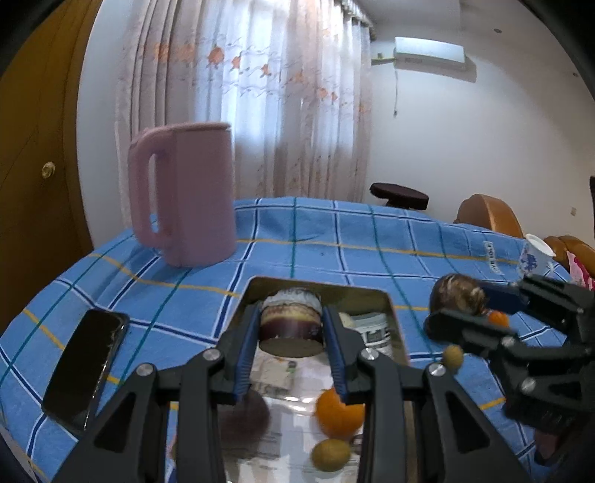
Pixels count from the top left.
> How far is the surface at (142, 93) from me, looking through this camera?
Approx. 0.531 m
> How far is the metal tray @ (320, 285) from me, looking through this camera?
Approx. 0.233 m
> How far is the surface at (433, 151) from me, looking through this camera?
Approx. 1.938 m
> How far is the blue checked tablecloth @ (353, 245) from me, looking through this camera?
Approx. 0.402 m
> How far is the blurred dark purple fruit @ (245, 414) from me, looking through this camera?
Approx. 0.110 m
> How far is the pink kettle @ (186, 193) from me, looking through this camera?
Approx. 0.282 m
